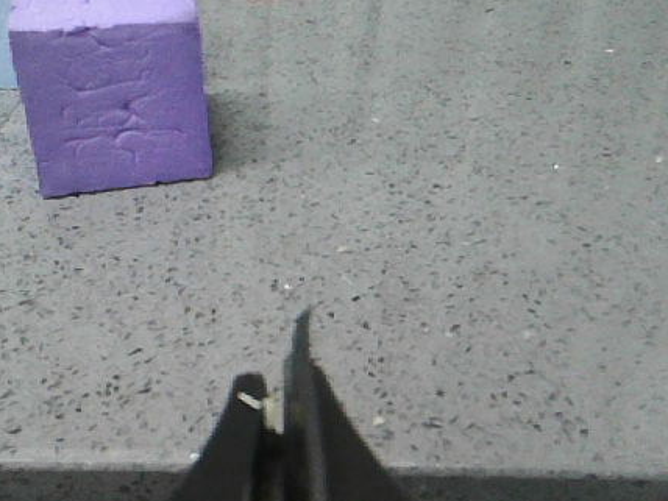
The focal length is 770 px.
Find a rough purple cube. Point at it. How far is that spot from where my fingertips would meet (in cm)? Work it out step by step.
Where the fingertips would meet: at (286, 430), depth ≈ 11.7 cm
Rough purple cube: at (111, 78), depth ≈ 24.5 cm
Forward = object depth − fingertip depth = 24.5 − 11.7 = 12.8 cm
Right of the fingertips ≈ -5.2 cm
Down from the fingertips ≈ -7.7 cm
Straight-line distance = √(forward² + right² + down²) = √(12.8² + (-5.2)² + (-7.7)²) = 15.8 cm
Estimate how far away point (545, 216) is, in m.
0.248
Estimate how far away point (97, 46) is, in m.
0.239
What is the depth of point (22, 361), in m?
0.200
